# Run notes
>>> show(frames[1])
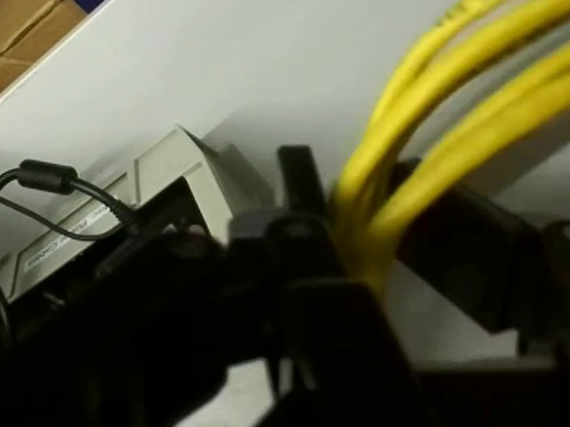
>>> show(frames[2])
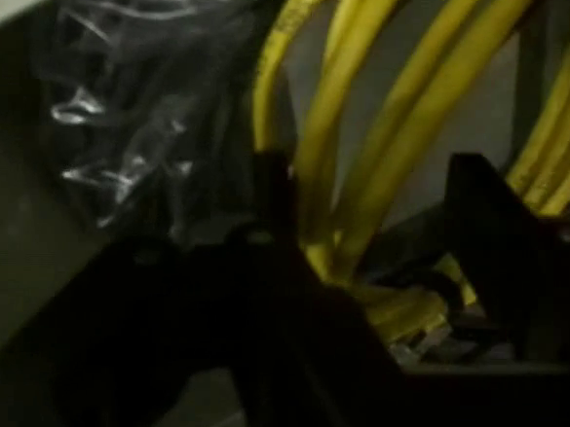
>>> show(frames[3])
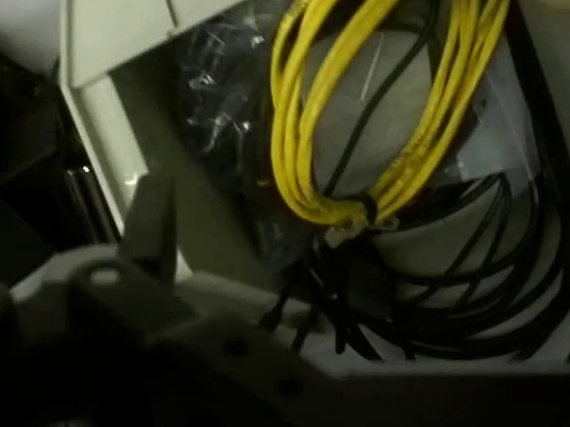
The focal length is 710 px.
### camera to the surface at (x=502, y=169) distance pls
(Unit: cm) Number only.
41.5

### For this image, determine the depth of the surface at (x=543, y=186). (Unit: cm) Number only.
42.1

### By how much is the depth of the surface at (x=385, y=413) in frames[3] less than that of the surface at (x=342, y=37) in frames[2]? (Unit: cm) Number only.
6.6

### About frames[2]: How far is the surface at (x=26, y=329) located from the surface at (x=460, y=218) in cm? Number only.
9.2

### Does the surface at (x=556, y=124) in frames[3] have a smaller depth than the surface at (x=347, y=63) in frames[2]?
no

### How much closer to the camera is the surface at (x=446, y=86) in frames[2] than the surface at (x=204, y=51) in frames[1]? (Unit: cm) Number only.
34.2

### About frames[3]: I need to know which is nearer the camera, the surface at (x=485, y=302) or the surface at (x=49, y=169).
surface at (x=49, y=169)

